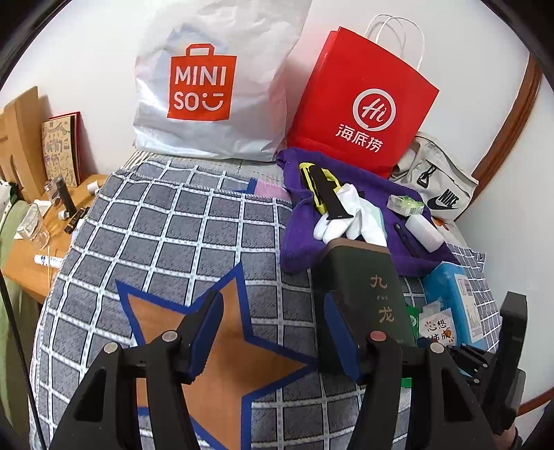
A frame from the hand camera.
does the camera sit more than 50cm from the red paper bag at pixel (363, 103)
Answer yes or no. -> no
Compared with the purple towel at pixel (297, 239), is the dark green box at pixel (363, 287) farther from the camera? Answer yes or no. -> no
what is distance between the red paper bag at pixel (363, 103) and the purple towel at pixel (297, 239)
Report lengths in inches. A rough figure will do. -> About 11in, straight-line.
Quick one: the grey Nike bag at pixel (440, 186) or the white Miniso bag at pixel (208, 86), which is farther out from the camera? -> The grey Nike bag, it's more distant.
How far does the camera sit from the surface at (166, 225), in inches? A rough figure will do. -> Roughly 8in from the viewpoint.
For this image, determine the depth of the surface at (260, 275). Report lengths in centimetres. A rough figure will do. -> Roughly 21cm.
